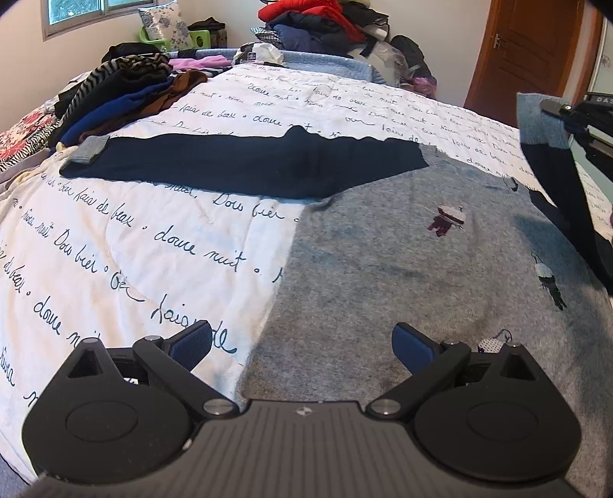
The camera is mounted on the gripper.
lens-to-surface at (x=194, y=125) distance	39.8 cm
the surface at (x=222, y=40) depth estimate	195.4 cm
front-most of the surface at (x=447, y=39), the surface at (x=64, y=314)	the surface at (x=64, y=314)
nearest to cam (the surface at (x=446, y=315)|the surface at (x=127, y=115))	the surface at (x=446, y=315)
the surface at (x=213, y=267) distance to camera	22.5 cm
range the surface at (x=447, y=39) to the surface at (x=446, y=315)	248.8 cm
